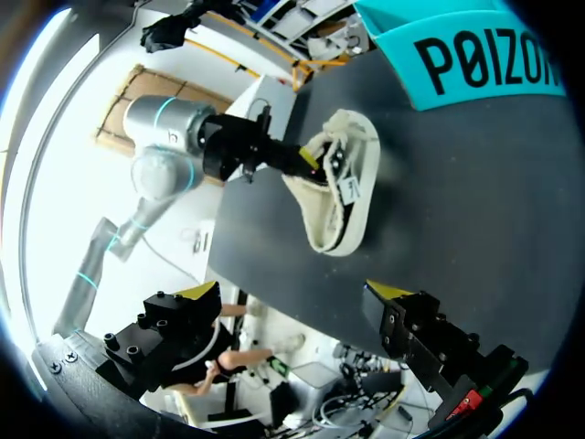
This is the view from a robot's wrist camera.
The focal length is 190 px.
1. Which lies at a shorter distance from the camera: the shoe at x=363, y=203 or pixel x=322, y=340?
the shoe at x=363, y=203
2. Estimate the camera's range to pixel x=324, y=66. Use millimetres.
around 1882 millimeters
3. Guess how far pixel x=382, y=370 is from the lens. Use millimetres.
around 622 millimeters
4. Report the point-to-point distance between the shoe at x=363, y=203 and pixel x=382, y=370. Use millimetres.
around 885 millimeters
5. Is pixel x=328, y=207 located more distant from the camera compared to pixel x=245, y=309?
no
